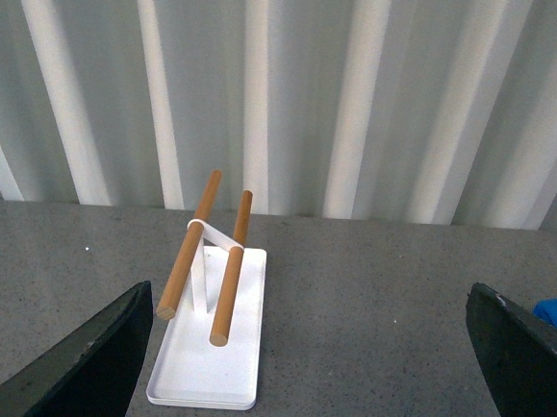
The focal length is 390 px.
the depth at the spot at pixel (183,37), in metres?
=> I'd estimate 0.542 m.
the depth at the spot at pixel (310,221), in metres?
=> I'd estimate 0.680 m.
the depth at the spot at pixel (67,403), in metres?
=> I'd estimate 0.063 m.
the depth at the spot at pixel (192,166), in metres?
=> I'd estimate 0.653 m.
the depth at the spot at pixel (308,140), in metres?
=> I'd estimate 0.651 m.
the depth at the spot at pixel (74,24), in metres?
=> I'd estimate 0.532 m.
